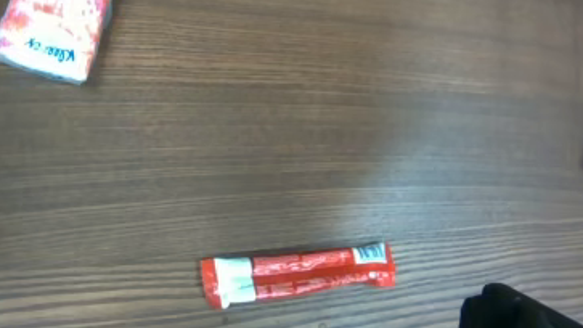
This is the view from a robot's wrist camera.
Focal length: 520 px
Question: What's the depth of the surface at column 286, row 187 in this frame?
a: 38.5 cm b: 84.1 cm c: 17.7 cm
Answer: a: 38.5 cm

Question: how far is it the surface at column 286, row 187 to the surface at column 450, row 322
a: 18.9 cm b: 10.7 cm
Answer: a: 18.9 cm

Question: The surface at column 313, row 134 closer than 18 cm to the lens?
a: No b: Yes
Answer: a: No

Question: farther from camera: the surface at column 265, row 266 or the surface at column 450, row 322?
a: the surface at column 265, row 266 b: the surface at column 450, row 322
Answer: b: the surface at column 450, row 322

